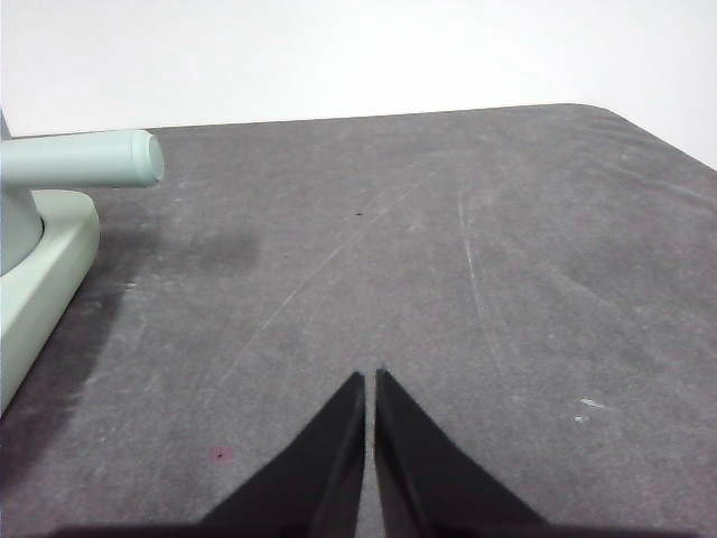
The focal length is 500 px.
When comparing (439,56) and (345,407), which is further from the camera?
(439,56)

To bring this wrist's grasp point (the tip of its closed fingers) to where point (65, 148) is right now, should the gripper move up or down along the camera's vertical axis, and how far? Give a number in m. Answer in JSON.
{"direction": "up", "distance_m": 0.092}

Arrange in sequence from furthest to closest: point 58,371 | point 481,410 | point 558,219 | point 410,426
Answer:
point 558,219 → point 58,371 → point 481,410 → point 410,426

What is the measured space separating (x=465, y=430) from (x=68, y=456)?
19.3cm

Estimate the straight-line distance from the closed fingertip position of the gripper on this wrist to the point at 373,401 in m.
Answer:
0.152

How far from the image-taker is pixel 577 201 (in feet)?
1.518

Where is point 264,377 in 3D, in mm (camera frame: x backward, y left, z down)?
(-286, 58, 62)

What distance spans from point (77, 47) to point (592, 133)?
2.066 feet

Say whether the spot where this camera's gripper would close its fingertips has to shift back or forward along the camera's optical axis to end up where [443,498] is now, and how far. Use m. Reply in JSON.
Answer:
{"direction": "back", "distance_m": 0.052}

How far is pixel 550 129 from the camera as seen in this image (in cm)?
63.1

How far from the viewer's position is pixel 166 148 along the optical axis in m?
0.597

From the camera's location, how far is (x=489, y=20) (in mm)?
650

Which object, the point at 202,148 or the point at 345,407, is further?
the point at 202,148

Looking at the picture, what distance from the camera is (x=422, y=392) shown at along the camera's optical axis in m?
0.274

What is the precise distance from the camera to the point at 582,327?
316mm

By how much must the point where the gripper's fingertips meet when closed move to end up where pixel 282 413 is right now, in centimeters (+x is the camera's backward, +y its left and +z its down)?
(-14.1, 4.5, 4.6)

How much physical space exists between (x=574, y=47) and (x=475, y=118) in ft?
0.528

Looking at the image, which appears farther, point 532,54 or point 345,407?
point 532,54

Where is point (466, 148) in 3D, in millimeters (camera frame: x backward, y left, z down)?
(-583, -114, -137)

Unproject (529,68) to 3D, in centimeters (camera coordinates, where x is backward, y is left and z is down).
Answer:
(-68.7, -21.9, -26.9)

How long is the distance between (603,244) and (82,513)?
0.378m

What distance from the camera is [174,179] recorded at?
20.44 inches

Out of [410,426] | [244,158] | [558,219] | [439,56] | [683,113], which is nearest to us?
[410,426]

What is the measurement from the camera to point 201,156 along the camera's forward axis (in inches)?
22.58

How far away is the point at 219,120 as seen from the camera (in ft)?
2.216

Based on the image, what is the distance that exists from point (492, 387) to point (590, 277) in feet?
0.452

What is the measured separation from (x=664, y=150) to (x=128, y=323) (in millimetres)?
560
